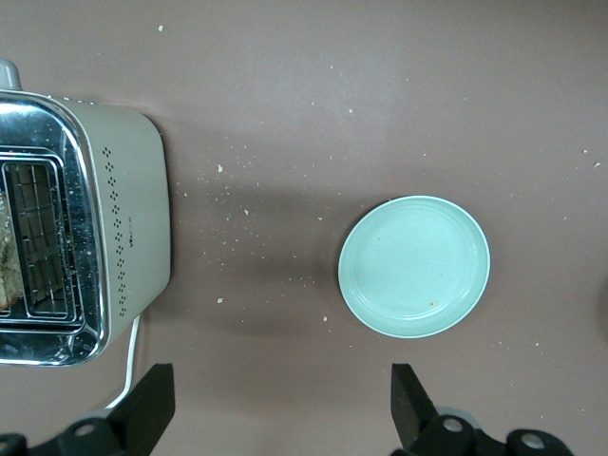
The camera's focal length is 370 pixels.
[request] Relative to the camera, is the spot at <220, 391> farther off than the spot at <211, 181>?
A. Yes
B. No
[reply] A
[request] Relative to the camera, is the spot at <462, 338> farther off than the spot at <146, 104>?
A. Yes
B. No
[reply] A
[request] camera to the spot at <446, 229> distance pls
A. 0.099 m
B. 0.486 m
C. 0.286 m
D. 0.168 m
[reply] B
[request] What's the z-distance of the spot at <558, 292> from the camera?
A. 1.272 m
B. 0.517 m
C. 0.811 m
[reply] B
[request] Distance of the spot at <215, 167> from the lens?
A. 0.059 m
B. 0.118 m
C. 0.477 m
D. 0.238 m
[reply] C
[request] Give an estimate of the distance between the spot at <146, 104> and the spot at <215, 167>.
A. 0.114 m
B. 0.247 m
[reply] A
